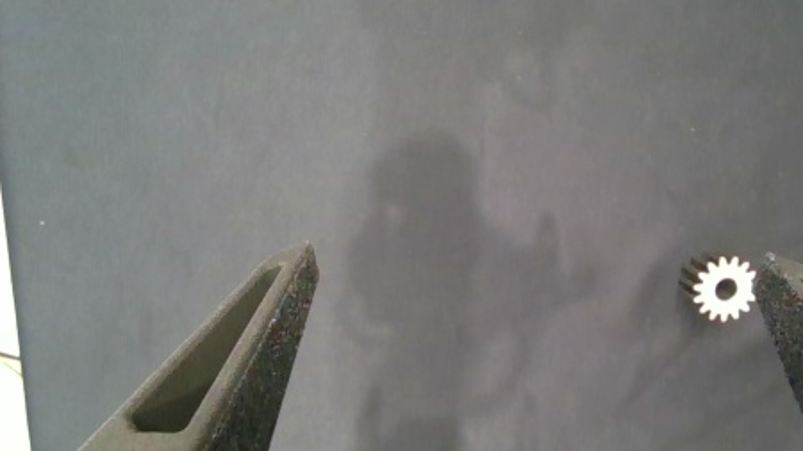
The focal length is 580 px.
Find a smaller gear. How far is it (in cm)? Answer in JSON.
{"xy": [716, 278], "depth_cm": 36.3}
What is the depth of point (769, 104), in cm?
36.5
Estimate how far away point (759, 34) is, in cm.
35.6
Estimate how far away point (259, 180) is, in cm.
35.3
